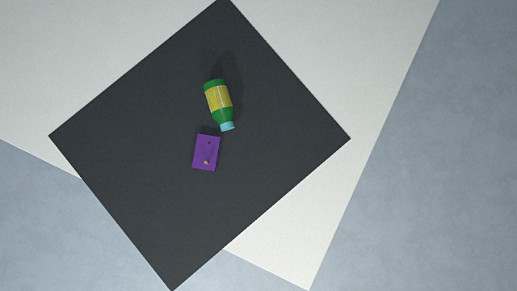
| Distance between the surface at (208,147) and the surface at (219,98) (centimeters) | 11.2 |
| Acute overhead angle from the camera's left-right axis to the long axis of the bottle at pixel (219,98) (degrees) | 72 |
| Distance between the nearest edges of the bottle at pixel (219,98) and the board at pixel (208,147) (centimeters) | 1.4 |
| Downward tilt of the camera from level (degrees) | 85 |
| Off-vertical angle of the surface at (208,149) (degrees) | 90 |
